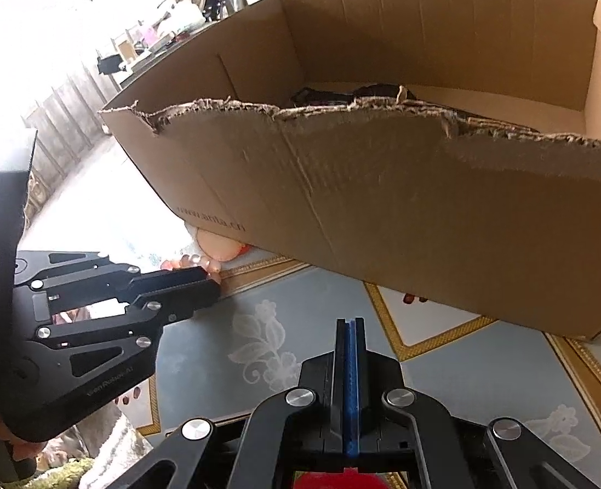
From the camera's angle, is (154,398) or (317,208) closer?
(317,208)

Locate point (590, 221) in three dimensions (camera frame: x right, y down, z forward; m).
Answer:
(0.078, -0.007, 0.066)

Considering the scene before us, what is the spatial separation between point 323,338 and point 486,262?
0.090 m

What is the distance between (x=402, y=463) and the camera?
63 millimetres

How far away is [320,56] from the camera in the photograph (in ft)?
0.997

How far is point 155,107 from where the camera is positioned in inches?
8.61

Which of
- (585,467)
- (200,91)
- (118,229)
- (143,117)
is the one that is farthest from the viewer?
(118,229)

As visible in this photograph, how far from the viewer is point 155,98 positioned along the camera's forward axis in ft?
0.710

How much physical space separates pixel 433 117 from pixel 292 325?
0.132 metres

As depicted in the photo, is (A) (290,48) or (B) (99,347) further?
(A) (290,48)

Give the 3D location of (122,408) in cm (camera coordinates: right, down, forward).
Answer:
(-12.0, 10.4, 17.9)

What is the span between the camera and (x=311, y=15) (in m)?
0.270

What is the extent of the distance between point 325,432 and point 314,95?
0.304 metres

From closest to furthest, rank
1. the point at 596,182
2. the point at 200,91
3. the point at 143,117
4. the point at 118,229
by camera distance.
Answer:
the point at 596,182 → the point at 143,117 → the point at 200,91 → the point at 118,229

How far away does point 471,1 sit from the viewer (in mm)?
185

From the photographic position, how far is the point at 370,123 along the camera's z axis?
0.084 metres

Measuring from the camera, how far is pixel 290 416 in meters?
0.072

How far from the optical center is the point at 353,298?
173 mm

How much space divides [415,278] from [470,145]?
8.1cm

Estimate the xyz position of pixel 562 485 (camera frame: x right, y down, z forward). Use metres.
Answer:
(0.049, 0.049, 0.038)

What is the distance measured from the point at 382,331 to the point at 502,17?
246 millimetres

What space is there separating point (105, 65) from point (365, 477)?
2244 mm

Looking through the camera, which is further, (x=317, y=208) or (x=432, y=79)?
(x=432, y=79)
